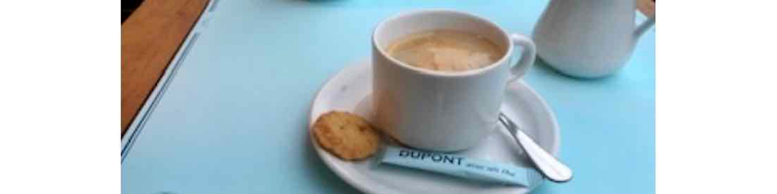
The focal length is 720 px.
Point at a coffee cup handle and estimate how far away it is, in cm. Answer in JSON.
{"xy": [523, 57], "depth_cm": 43.6}
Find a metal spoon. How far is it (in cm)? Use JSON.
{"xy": [538, 154], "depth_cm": 41.9}
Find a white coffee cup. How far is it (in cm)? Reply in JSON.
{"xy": [442, 91], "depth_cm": 39.4}
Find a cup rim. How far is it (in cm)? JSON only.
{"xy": [439, 72], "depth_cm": 38.9}
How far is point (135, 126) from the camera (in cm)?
45.9
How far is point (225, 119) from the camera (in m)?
0.478
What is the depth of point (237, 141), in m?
0.459
